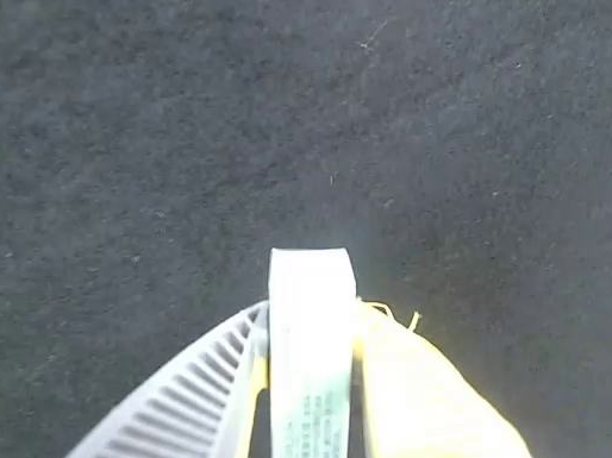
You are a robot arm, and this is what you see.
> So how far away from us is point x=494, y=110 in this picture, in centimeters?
Around 20.0 centimeters.
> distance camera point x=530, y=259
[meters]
I'd say 0.219 meters.
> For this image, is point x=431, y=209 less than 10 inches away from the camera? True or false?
True
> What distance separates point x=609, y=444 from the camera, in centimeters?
That's 25.3 centimeters.
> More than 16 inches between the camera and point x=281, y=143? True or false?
False
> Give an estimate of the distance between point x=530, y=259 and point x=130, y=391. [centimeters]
About 16.1 centimeters.
